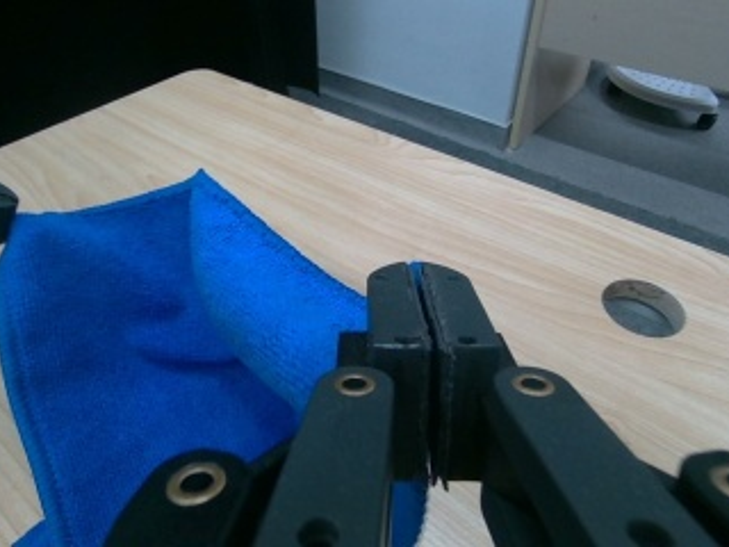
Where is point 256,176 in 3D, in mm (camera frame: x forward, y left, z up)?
(431, 94, 84)

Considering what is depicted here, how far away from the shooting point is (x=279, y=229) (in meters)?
0.38

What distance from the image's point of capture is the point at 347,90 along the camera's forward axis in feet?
6.02

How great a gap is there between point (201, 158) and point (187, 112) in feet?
0.32

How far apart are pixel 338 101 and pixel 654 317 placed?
5.479ft

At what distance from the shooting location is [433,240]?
0.36m

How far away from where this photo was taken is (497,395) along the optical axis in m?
0.07

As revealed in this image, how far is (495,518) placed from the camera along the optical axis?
0.07 m

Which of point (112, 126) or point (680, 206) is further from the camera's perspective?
point (680, 206)

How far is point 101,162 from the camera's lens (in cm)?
45.2

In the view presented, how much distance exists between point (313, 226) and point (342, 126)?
0.16m

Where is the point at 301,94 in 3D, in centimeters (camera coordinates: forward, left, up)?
(166.5, 21.1, 60.2)

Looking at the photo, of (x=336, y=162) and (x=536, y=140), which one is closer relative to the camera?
(x=336, y=162)

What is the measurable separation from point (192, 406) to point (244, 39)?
4.846 feet

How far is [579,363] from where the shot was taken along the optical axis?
0.28 metres

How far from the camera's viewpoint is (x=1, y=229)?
0.21 metres

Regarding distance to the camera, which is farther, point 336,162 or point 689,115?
point 689,115
